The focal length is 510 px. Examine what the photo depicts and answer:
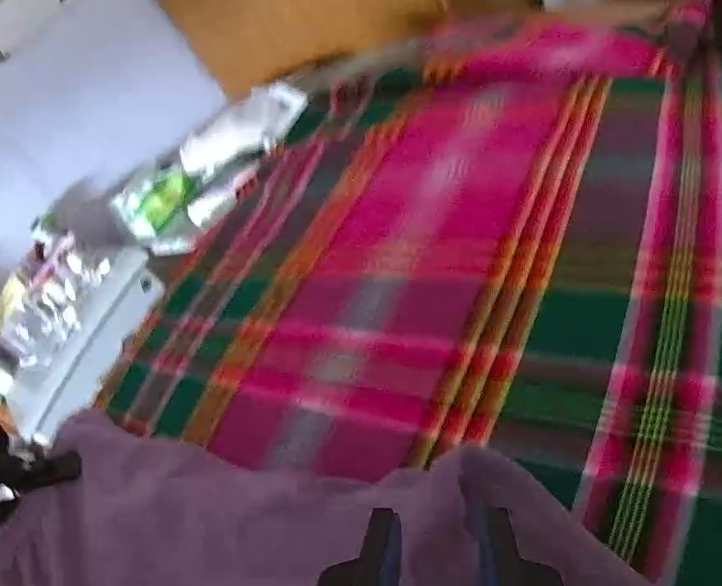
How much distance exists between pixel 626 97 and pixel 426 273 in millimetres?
181

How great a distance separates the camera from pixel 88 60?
45.92 inches

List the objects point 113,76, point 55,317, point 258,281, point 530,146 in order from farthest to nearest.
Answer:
1. point 113,76
2. point 55,317
3. point 258,281
4. point 530,146

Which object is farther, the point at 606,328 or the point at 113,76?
the point at 113,76

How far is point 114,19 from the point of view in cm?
118.7

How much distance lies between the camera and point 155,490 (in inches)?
8.35

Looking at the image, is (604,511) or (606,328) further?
(606,328)

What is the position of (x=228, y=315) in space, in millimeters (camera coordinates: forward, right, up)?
(322, -86, -12)

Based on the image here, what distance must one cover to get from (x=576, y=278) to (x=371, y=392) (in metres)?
0.101

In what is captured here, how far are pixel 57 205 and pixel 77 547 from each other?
123.2cm

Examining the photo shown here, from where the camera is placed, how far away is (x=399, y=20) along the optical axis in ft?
3.233

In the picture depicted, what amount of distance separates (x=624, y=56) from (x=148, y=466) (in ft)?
1.293

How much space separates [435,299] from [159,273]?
82.7cm

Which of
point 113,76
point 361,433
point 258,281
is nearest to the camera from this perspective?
point 361,433

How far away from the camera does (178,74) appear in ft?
4.500

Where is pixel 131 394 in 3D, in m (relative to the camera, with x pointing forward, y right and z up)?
(0.331, -0.166, -0.064)

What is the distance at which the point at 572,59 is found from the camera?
324 mm

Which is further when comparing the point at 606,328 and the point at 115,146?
the point at 115,146

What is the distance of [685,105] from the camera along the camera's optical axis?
9.64 inches

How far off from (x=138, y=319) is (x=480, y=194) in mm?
821

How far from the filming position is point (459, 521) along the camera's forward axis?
0.133 m

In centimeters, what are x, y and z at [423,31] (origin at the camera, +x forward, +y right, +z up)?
(98.1, 10.9, 57.0)

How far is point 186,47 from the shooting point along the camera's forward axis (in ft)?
4.489
